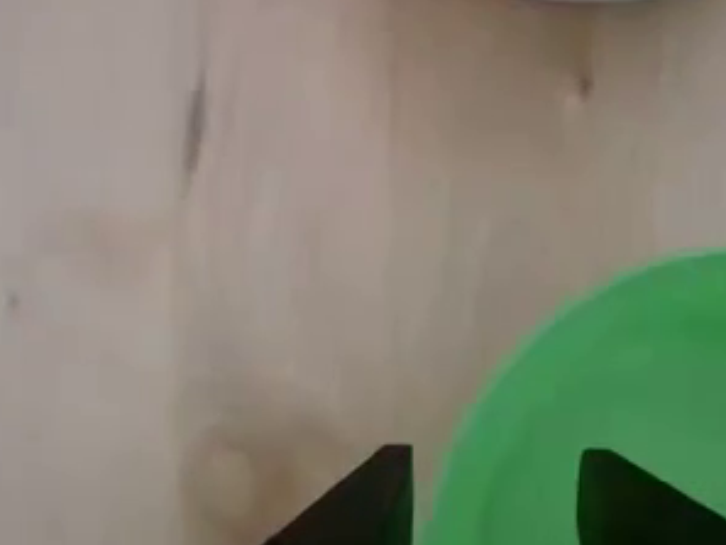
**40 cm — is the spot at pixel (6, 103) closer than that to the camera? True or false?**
True.

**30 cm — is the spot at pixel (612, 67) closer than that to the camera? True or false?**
True.

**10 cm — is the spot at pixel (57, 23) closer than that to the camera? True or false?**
False.

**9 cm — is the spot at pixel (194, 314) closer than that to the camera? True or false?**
False.

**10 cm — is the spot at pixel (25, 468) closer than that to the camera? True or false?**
False.

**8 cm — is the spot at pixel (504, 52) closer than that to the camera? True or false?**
False.

